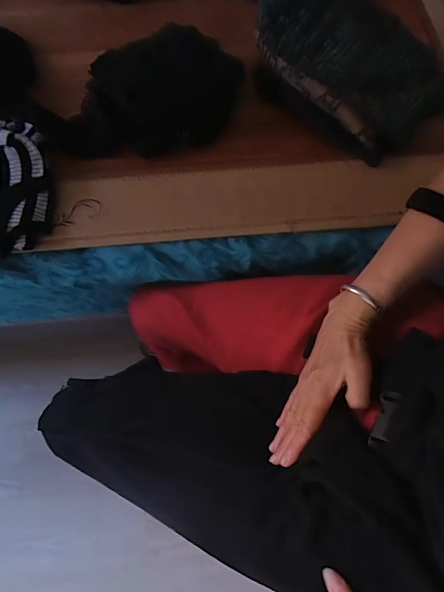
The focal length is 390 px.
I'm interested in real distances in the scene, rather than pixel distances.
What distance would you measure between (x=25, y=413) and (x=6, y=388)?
0.294ft

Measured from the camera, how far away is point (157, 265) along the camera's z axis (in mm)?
549

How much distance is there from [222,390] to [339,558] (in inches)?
8.08

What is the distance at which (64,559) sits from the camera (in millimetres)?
898

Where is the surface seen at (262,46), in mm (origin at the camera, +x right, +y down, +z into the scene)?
(60, -371, 578)

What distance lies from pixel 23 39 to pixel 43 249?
1.390 ft

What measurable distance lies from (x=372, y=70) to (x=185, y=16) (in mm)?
455

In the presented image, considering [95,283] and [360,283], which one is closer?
[360,283]

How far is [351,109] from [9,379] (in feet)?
3.346

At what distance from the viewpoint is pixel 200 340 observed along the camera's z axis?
550 millimetres

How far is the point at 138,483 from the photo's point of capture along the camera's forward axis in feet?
1.504

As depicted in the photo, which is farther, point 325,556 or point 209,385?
point 209,385

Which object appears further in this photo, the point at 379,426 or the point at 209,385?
the point at 209,385

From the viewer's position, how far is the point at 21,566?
35.12 inches

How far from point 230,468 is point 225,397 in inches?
3.31

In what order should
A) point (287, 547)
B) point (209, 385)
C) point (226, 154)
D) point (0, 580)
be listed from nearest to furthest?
point (287, 547) → point (209, 385) → point (226, 154) → point (0, 580)

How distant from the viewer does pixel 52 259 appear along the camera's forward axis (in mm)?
551

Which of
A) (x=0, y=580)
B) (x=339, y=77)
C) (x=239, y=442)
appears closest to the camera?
(x=239, y=442)

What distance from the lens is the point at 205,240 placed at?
22.16 inches

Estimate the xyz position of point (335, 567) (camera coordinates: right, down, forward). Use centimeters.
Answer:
(10.3, 24.8, 35.4)

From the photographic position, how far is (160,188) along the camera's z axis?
57.2 cm

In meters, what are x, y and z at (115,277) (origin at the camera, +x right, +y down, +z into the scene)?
(-0.154, -0.027, 0.561)

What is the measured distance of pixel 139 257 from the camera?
1.810 feet
